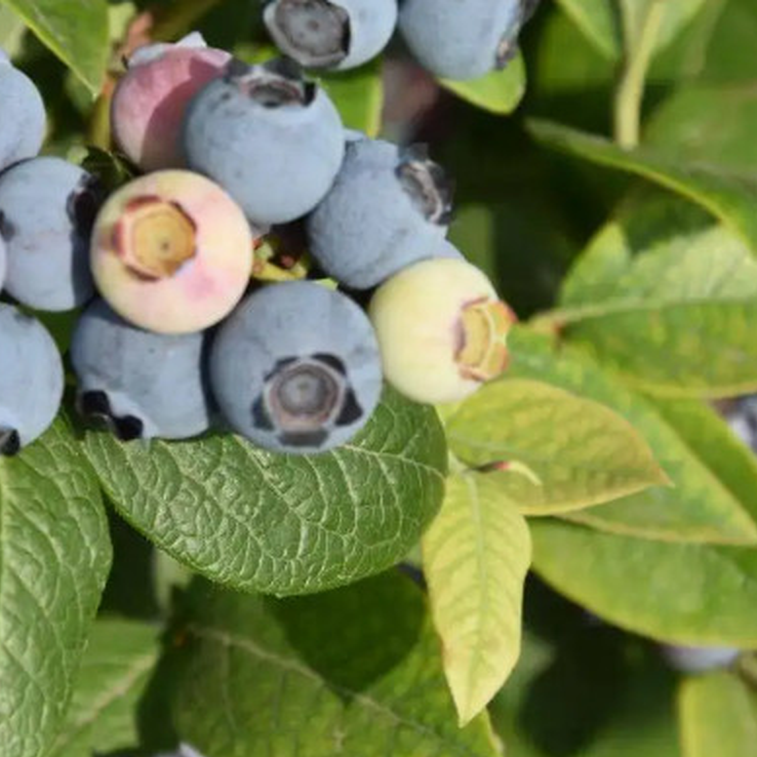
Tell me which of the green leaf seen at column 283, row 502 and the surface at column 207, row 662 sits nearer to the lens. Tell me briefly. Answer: The nearer one is the green leaf seen at column 283, row 502.
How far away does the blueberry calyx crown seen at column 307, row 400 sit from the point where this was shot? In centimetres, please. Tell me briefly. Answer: 21.9 cm.
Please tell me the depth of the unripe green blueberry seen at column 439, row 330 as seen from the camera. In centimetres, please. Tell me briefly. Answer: Close to 22.2 cm.
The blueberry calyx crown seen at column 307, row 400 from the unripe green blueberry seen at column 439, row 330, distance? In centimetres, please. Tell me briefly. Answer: It comes to 1.4 cm.
